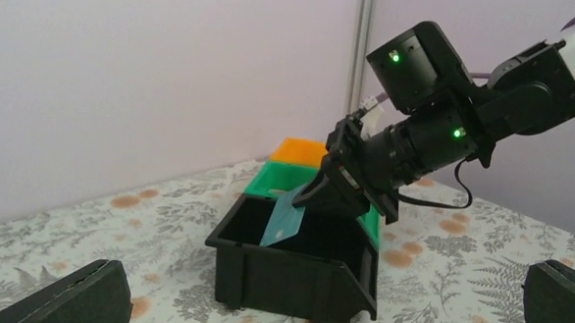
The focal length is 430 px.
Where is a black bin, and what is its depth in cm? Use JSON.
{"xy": [304, 279], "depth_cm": 42.1}
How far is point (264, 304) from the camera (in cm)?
44.5
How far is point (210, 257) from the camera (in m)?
0.53
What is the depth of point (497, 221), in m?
0.70
